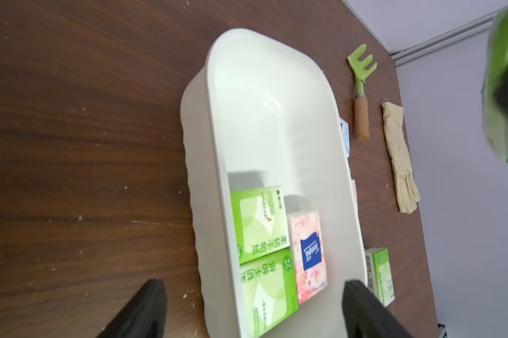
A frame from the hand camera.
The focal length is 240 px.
The fingertips would draw level with the green packet at (261, 224) after a forward move of 88mm.
The blue label at (311, 249) sits 237mm from the camera.
In the left-right direction, the green packet at (261, 224) is displaced from the claw by 1mm to the right.
The box at (304, 221) sits 152mm from the gripper's fingertips.
